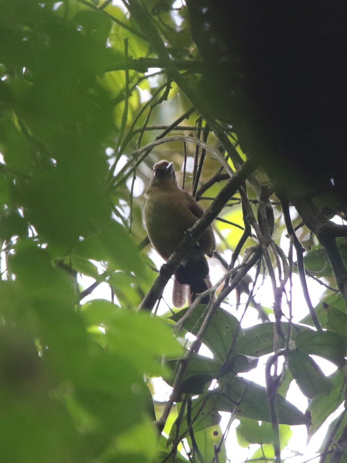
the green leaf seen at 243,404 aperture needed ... 4.3 centimeters.
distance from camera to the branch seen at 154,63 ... 89.2 centimeters.
